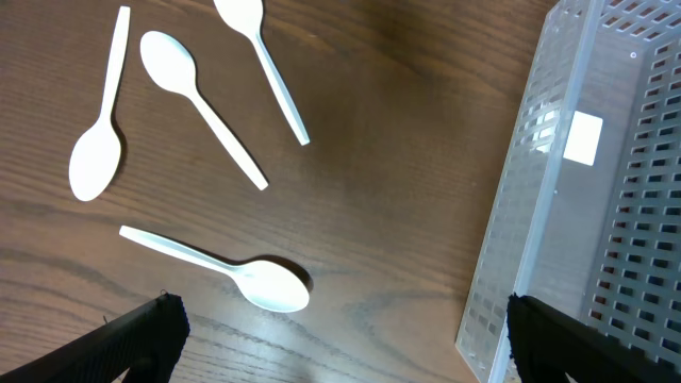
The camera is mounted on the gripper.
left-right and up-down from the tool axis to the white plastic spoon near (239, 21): left: 8.9 centimeters; up: 7.4 centimeters
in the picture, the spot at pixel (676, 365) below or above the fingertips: below
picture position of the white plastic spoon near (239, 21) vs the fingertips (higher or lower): higher
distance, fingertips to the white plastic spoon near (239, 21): 28.2 centimeters
